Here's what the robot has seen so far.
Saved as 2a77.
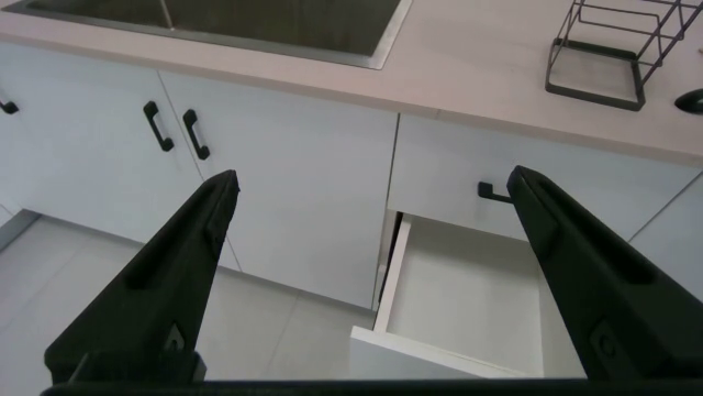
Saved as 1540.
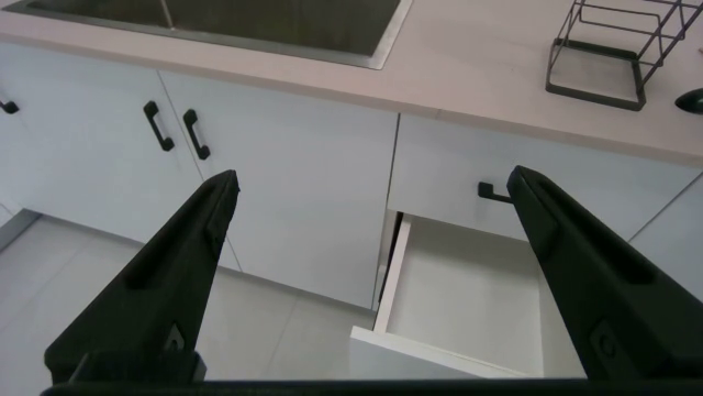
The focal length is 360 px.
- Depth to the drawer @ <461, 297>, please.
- 71.9 cm
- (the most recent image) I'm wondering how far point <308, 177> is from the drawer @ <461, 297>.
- 39.2 cm
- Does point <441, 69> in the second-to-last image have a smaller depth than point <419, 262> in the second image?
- yep
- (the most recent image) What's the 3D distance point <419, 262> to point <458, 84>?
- 40.2 cm
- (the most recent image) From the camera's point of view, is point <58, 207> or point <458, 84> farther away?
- point <58, 207>
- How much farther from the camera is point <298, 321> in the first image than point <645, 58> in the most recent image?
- 47.3 cm
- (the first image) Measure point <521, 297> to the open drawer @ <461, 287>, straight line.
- 12.1 cm
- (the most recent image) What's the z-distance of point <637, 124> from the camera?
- 43.2 cm
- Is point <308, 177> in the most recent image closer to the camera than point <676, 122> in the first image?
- nope
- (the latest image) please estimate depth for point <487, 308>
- 70.6 cm
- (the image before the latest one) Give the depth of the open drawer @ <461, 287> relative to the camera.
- 73.2 cm
